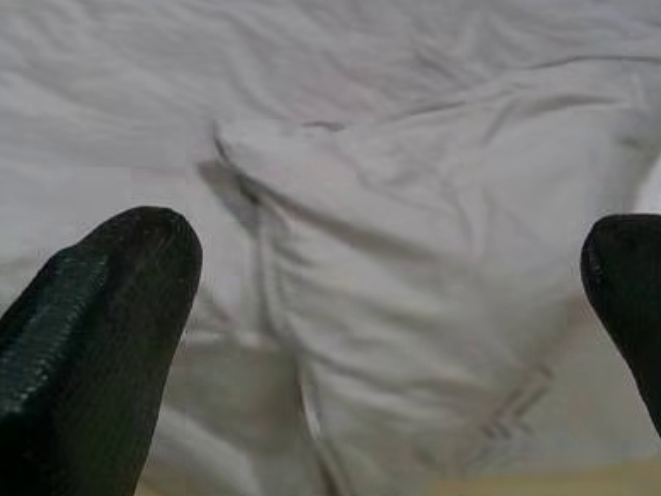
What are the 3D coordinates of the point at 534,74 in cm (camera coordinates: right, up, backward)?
(19.5, 16.6, -64.8)

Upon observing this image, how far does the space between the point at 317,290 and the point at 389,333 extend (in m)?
0.057

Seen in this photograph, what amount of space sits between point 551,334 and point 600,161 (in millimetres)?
151

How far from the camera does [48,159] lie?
1.997 ft

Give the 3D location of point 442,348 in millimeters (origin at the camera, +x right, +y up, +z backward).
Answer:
(76, -67, -474)

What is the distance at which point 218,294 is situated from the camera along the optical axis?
20.41 inches

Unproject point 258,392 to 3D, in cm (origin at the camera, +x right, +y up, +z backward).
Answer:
(-5.4, -10.7, -53.0)

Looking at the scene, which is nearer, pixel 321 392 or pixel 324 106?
pixel 321 392

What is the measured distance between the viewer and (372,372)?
47.7 cm

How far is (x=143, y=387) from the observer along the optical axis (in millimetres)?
84

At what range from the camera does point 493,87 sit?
636 millimetres

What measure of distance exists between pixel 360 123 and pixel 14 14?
0.486 m

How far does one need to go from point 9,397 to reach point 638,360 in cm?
7.5

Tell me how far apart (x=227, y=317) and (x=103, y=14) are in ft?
1.656

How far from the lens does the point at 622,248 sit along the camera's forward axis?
0.096 m

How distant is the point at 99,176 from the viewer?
59.1cm

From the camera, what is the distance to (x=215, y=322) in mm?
517

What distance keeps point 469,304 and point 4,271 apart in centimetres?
34.1

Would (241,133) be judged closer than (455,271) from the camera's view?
No

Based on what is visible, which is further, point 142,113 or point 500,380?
point 142,113

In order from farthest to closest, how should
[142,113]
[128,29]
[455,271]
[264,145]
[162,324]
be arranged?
[128,29] > [142,113] > [264,145] > [455,271] > [162,324]

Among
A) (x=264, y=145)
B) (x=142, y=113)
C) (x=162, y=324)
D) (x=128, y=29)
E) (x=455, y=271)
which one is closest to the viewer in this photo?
(x=162, y=324)

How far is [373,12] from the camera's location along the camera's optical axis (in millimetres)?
857
